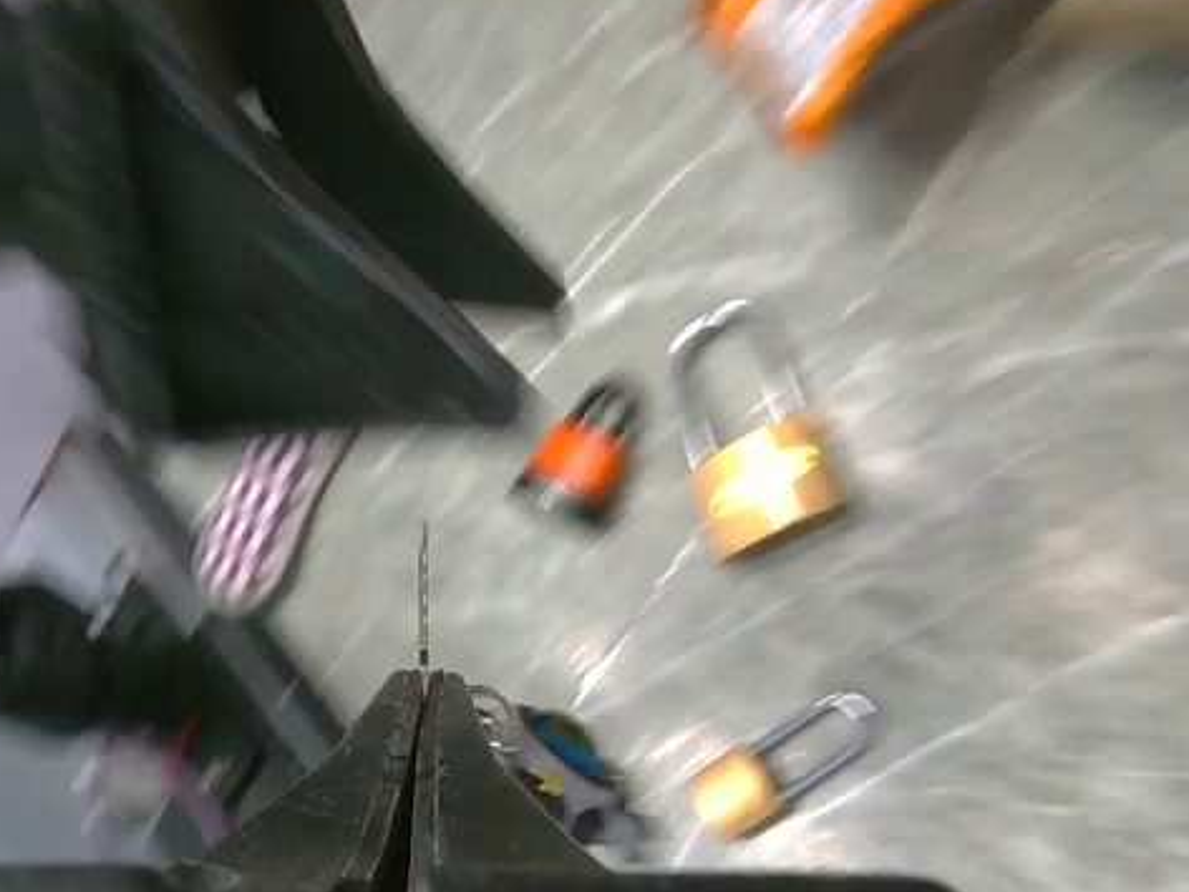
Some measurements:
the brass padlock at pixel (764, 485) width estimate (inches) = 2
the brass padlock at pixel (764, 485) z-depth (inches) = 16
